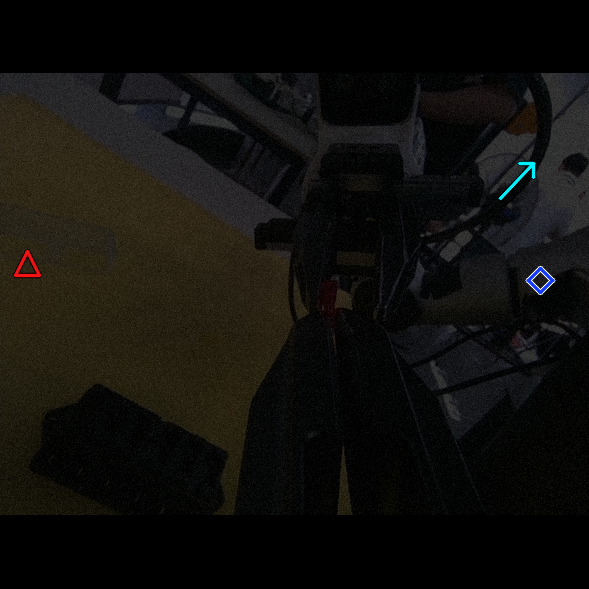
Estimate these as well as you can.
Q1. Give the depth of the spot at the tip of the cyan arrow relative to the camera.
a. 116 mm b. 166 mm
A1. b. 166 mm

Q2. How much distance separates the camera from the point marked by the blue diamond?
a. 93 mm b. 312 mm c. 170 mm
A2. b. 312 mm

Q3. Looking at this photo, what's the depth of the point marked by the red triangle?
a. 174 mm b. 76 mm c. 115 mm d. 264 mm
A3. d. 264 mm

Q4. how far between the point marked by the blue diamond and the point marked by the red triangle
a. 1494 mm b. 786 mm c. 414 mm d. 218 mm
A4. c. 414 mm

